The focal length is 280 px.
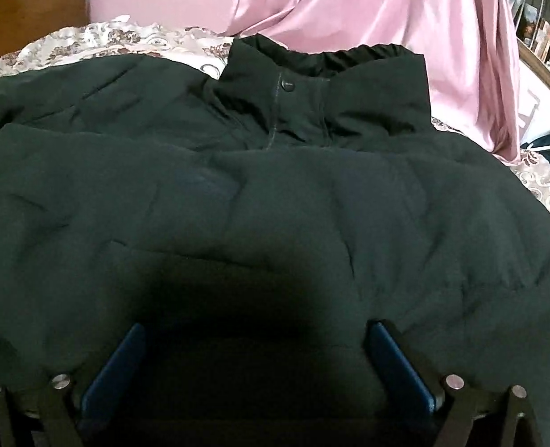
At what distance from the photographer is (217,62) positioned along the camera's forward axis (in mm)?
379

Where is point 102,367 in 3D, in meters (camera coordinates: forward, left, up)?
(0.066, 0.054, -0.045)

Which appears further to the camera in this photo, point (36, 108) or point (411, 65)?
point (411, 65)

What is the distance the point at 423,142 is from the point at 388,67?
0.257ft

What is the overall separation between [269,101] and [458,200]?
19.4 cm

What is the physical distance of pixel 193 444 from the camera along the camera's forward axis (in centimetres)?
5.5

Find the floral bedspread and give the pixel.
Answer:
[128,40]

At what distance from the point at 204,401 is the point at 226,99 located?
28.6 centimetres

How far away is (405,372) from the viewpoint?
7.6 cm

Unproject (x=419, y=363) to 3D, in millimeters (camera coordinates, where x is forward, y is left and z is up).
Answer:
(75, -50, -46)

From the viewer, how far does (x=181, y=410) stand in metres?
0.071

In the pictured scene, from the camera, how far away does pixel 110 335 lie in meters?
0.088

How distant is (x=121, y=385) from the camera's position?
0.069 metres

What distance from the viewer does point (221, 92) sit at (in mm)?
281

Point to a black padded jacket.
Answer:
(253,194)

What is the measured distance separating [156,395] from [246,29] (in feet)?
3.578

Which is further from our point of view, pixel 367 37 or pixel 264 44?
pixel 367 37

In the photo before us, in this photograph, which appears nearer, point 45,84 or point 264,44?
point 45,84

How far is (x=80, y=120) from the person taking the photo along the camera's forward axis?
16.9 cm
